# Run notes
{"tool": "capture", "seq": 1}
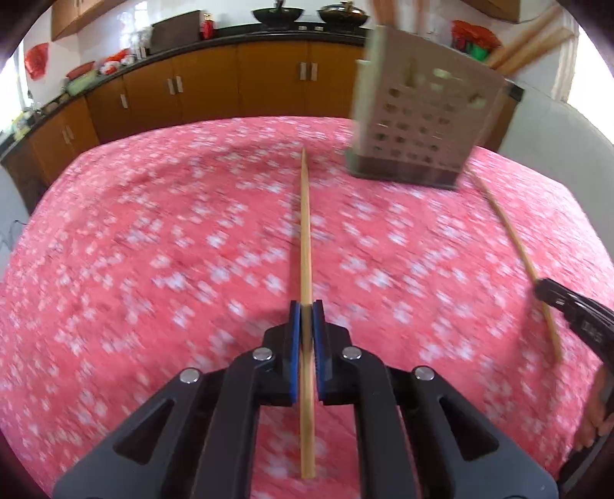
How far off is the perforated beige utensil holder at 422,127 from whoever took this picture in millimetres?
160 mm.
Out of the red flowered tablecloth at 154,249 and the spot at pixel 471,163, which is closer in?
The red flowered tablecloth at 154,249.
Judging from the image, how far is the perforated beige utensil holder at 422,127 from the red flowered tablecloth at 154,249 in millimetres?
230 mm.
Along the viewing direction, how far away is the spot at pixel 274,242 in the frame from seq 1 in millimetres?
153 mm.
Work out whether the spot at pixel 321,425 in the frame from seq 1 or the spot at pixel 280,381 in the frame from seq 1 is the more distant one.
The spot at pixel 321,425 in the frame from seq 1.
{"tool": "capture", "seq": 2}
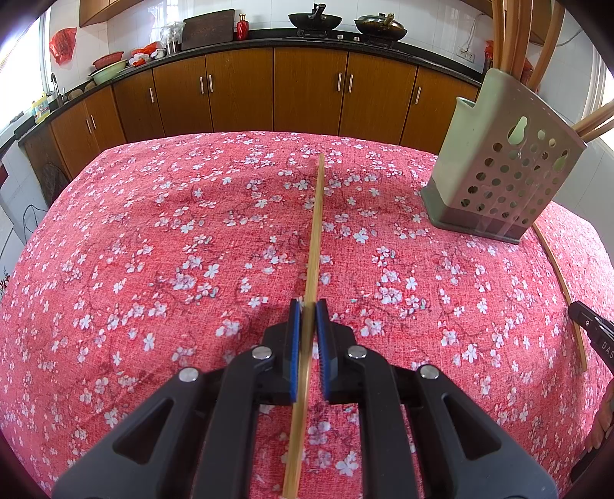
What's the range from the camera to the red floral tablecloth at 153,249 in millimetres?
142 mm.
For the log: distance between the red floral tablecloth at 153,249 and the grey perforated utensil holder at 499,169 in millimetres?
258 mm.
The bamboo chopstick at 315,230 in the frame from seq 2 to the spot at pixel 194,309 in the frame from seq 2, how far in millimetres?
89 mm.
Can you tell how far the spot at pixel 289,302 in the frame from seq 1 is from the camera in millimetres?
128 mm.
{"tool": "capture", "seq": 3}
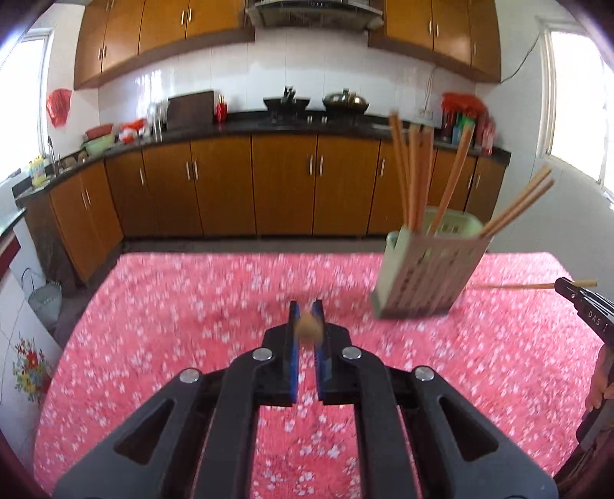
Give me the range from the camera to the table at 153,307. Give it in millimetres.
284 mm.
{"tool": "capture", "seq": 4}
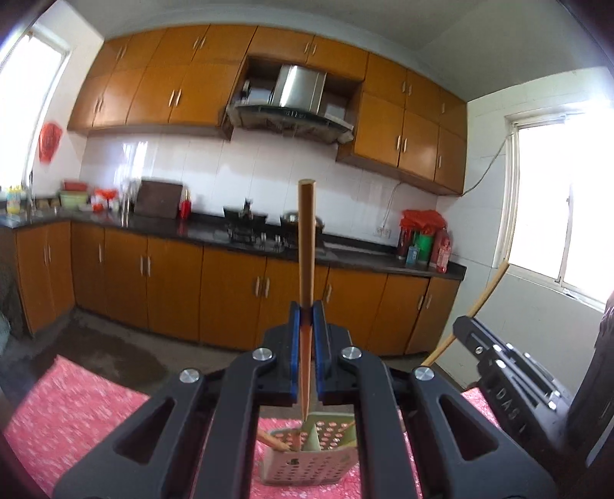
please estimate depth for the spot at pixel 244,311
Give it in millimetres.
1340 mm.
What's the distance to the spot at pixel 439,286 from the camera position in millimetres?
1547 mm.
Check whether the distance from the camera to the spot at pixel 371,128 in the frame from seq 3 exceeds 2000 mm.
No.
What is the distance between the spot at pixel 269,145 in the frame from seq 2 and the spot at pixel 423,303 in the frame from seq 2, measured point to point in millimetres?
213 mm.
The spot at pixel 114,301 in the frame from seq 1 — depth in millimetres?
115 mm.
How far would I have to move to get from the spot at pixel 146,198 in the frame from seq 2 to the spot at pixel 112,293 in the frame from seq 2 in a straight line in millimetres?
96 mm.
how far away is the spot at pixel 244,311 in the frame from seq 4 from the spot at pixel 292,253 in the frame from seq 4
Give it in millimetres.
453 mm.
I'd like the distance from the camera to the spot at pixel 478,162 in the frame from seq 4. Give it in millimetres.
1493 mm.
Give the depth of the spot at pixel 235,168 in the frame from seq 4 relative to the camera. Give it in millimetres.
1694 mm.
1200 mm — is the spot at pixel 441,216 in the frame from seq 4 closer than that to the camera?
No.
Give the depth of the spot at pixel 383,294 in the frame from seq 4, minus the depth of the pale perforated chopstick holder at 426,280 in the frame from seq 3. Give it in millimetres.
1218 mm.
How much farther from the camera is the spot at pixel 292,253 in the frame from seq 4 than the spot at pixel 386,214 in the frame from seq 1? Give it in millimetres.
1173 mm.
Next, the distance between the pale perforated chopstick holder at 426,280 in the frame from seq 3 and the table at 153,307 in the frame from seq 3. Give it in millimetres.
370 mm.
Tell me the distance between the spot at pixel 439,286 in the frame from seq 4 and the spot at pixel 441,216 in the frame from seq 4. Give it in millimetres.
766 mm.
